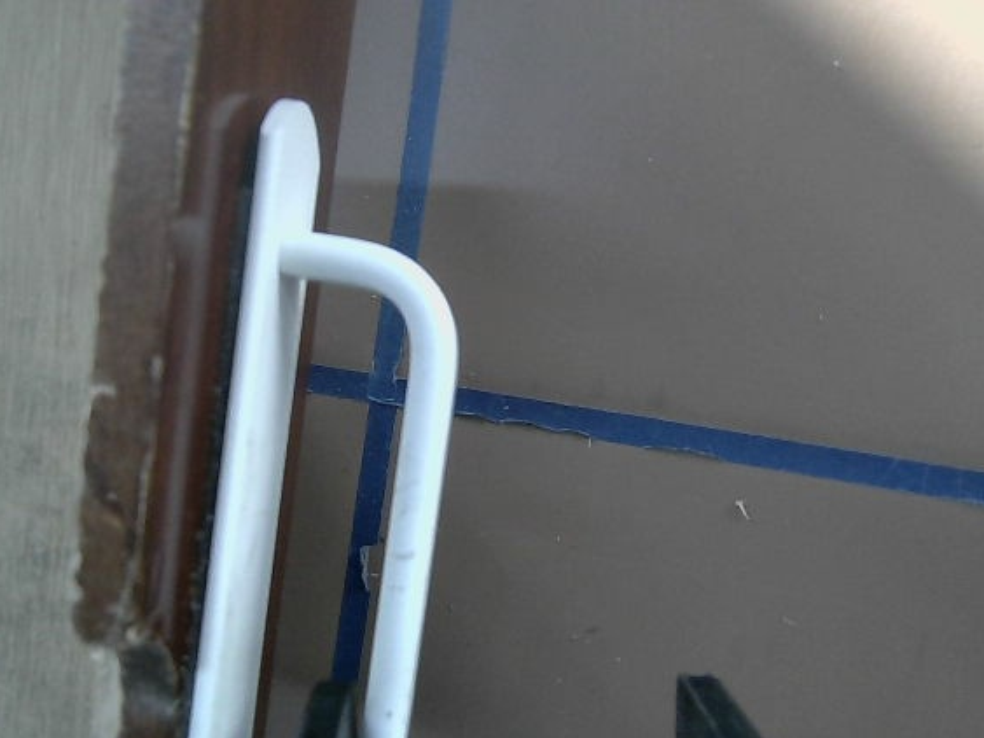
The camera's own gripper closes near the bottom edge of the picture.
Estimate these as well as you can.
The separation between the fingertips and the white bar handle at column 418, row 439 measures 6.5 cm.
